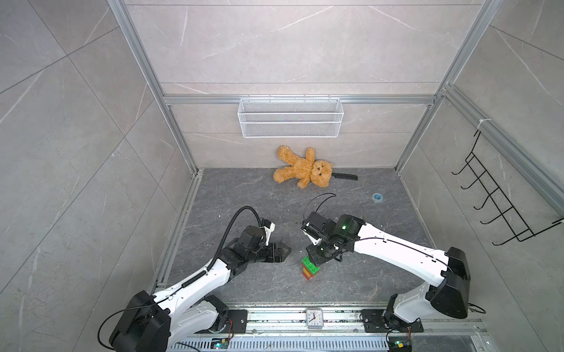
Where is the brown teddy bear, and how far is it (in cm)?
(307, 171), 113.6 cm
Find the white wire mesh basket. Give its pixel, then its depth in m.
(327, 118), 0.907 m
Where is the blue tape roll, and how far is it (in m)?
(377, 197), 1.101 m
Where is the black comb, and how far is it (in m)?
(353, 177), 1.199 m
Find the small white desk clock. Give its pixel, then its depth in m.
(315, 319), 0.745 m
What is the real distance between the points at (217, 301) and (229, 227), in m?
0.25
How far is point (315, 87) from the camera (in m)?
0.91
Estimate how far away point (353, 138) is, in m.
1.11
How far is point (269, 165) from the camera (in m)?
1.25
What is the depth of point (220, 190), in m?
1.14
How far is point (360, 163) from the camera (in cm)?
125.1
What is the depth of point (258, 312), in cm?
78.2
